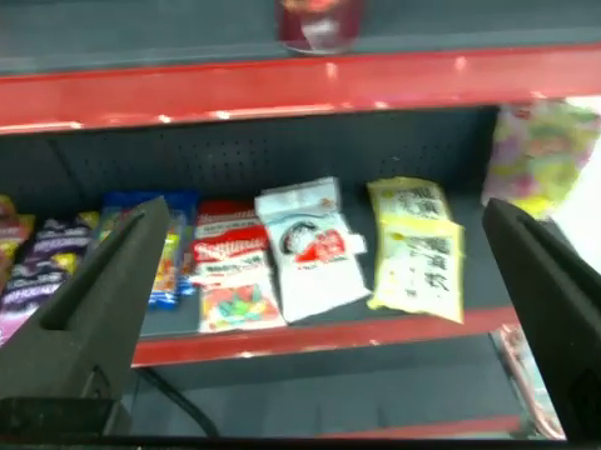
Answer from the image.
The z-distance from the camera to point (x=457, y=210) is 77.2 centimetres.
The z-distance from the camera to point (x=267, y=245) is 67.0 centimetres.
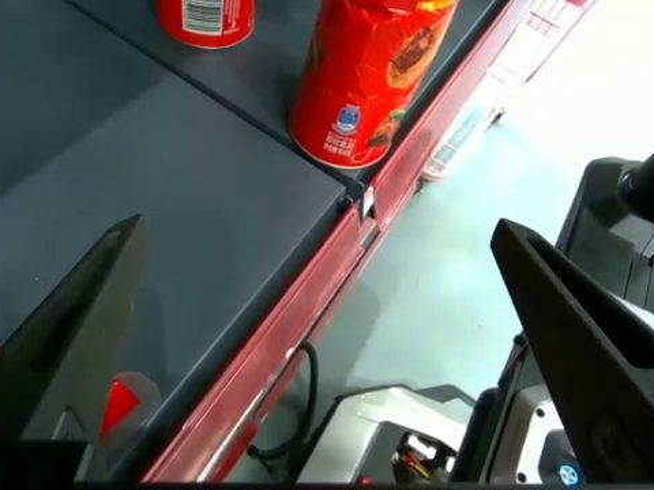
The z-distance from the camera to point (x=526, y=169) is 179.4 centimetres.
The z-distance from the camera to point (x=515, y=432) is 40.3 centimetres.
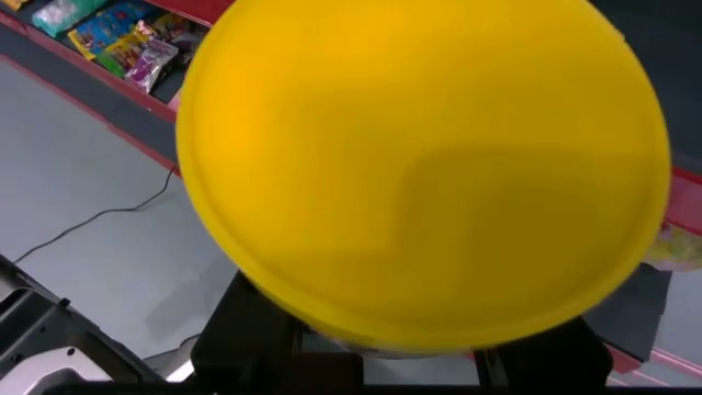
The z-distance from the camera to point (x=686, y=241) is 56.1 centimetres.
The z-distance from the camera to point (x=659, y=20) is 31.3 centimetres.
